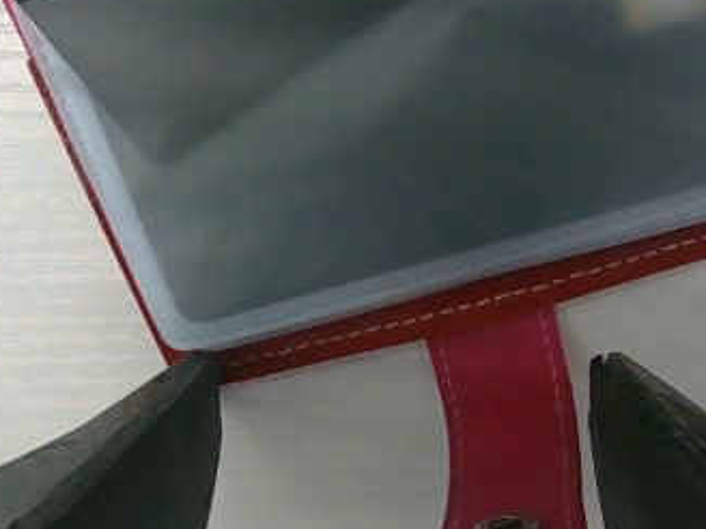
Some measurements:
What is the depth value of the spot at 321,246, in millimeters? 129 mm.
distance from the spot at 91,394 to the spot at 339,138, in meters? 0.067 m.
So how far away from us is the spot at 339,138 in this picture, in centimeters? 12.2 cm.
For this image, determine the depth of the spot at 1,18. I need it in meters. 0.133 m.
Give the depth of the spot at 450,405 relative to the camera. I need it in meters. 0.149 m.
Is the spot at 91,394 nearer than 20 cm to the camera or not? Yes.
